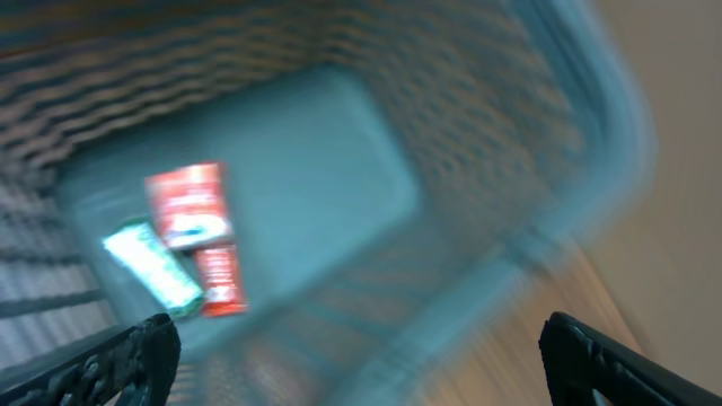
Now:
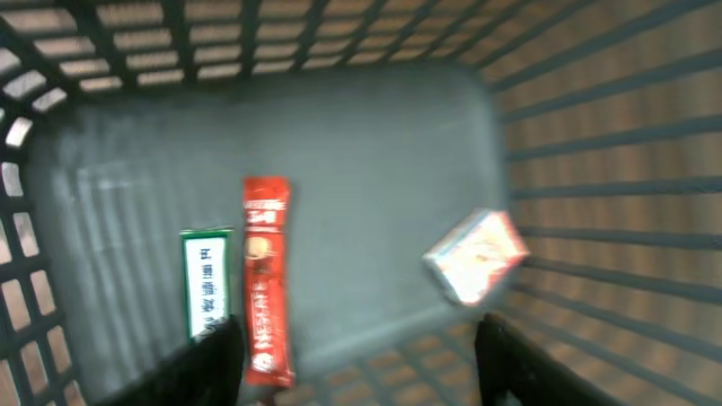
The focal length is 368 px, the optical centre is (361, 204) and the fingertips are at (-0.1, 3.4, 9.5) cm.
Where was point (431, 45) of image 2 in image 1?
[309, 55]
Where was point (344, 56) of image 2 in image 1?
[250, 78]
